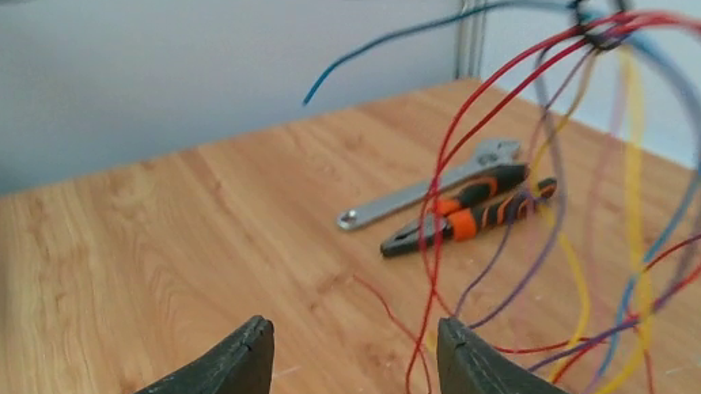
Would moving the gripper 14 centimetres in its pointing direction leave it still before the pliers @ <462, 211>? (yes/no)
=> yes
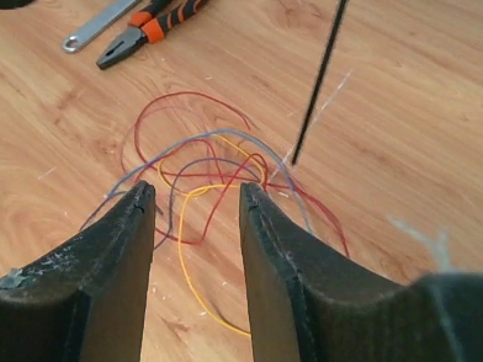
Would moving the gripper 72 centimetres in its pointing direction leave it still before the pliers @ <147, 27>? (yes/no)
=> no
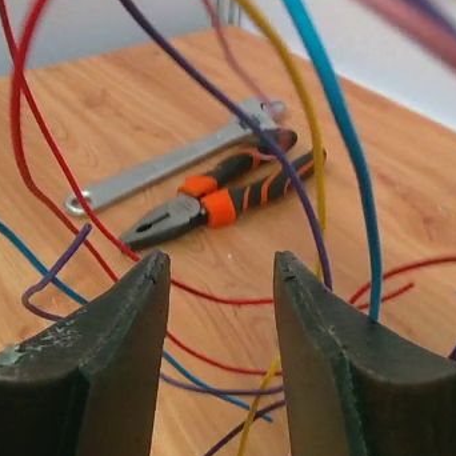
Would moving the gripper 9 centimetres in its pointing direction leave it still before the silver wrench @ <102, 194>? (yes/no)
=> yes
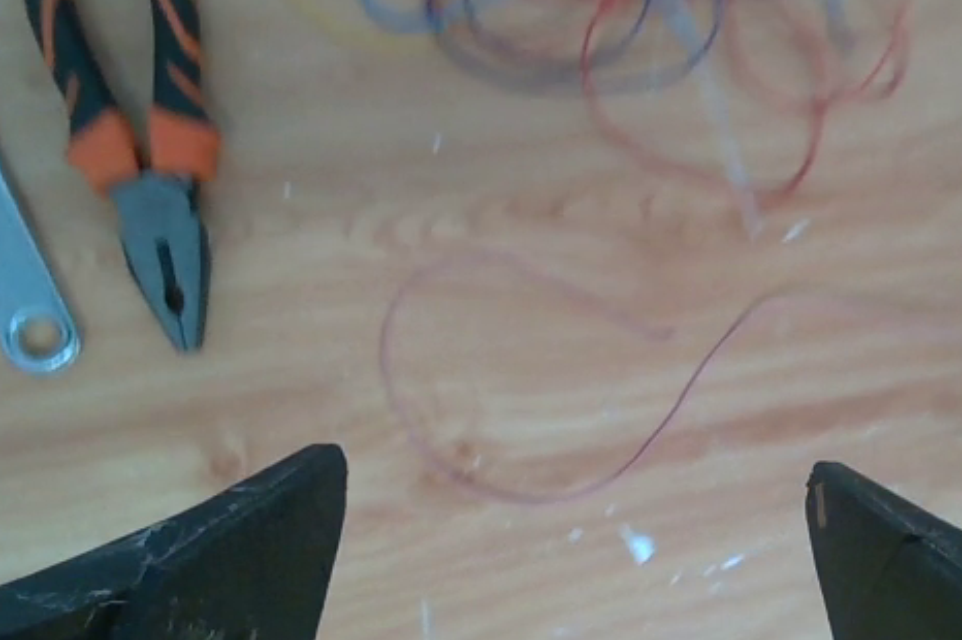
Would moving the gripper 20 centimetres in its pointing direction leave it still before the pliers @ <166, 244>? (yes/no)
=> no
